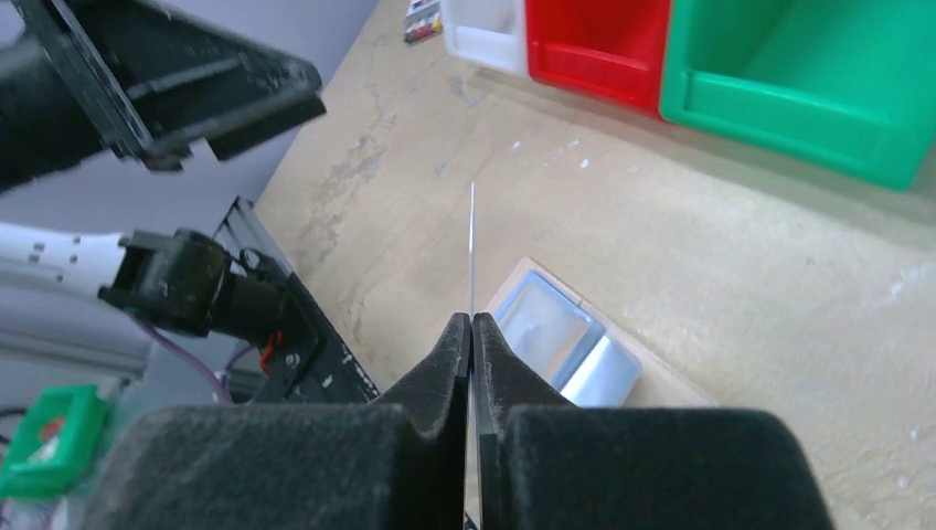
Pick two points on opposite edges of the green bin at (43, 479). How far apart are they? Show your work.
Real size ≈ 17.6 cm
Opposite edges: (31, 498), (80, 385)
Apparent size = √((80 − 31)² + (498 − 385)²) = 123 px
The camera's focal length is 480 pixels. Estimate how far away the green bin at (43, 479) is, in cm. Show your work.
Distance from the camera = focal length × real size ÷ apparent size = 480 × 17.6 ÷ 123 = 68.7 cm
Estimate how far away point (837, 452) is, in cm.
19.6
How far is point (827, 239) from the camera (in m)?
0.225
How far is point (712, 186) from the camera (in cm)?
26.9
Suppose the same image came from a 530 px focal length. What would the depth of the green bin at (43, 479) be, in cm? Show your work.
Distance from the camera = focal length × real size ÷ apparent size = 530 × 17.6 ÷ 123 = 75.8 cm
